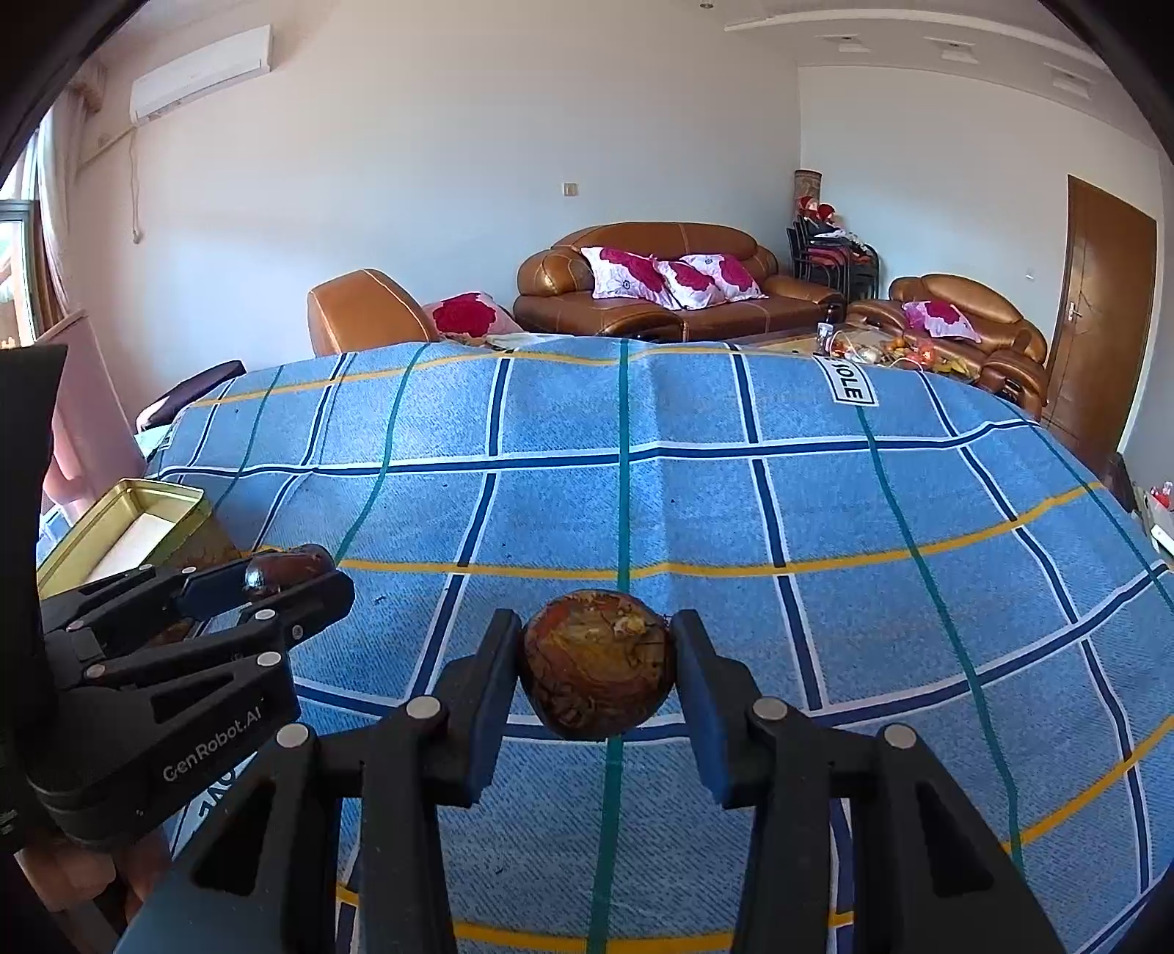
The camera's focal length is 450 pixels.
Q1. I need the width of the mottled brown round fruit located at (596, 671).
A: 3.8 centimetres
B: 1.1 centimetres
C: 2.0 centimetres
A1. A

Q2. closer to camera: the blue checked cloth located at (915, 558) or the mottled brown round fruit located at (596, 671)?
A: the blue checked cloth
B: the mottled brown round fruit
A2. B

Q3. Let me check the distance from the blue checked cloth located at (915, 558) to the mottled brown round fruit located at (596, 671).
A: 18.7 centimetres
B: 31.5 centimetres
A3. A

